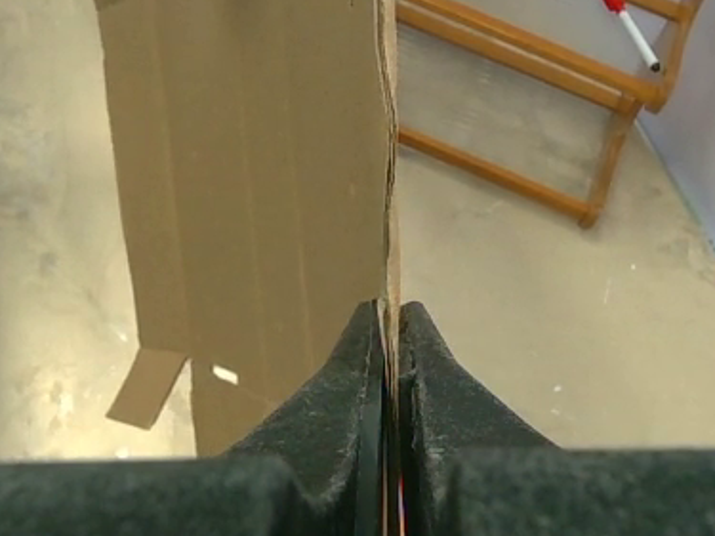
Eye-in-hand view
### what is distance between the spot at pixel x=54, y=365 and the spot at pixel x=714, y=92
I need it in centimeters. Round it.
Approximately 67 cm.

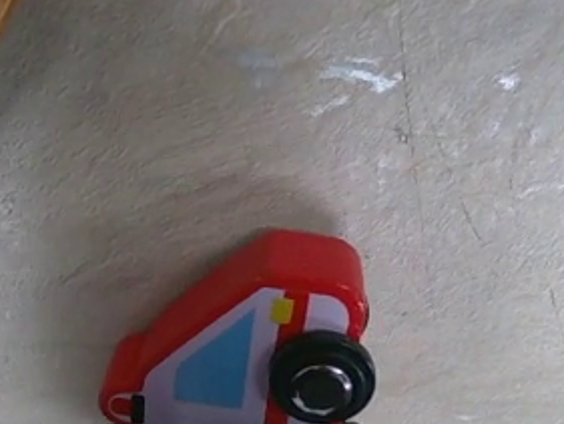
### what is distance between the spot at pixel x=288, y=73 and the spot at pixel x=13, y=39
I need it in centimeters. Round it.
Approximately 4 cm.

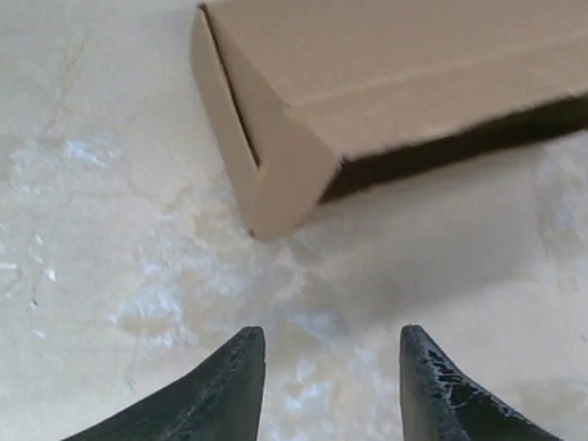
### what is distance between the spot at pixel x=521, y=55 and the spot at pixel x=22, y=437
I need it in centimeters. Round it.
Approximately 25 cm.

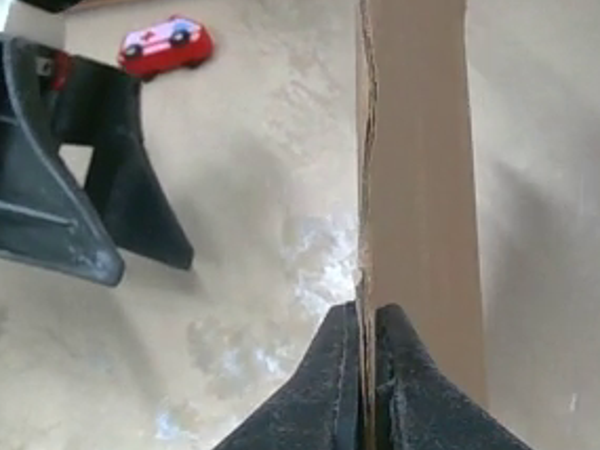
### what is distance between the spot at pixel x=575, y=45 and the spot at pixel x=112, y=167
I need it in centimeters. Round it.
Approximately 28 cm.

